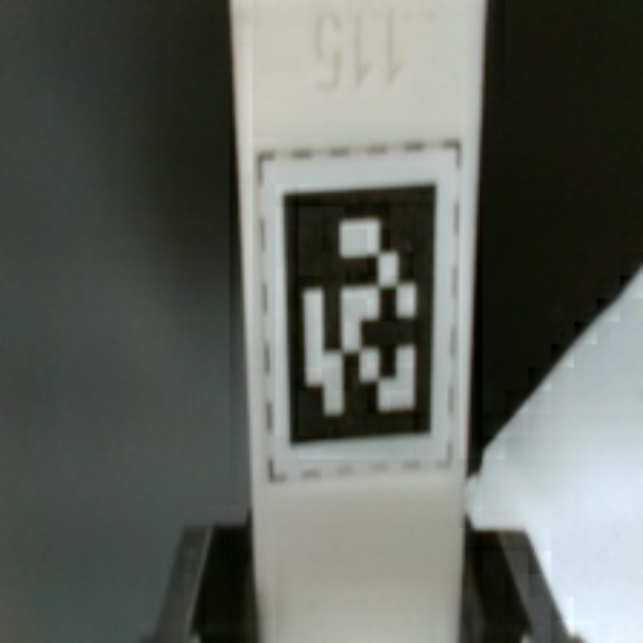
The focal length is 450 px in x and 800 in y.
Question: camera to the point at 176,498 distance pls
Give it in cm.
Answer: Around 11.5 cm.

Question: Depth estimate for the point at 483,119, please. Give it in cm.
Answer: Its depth is about 8.6 cm.

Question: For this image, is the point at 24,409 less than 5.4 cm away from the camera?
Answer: no

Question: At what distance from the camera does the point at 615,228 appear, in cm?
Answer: Roughly 8.6 cm.

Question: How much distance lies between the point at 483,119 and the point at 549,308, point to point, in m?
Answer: I'd say 0.025 m.

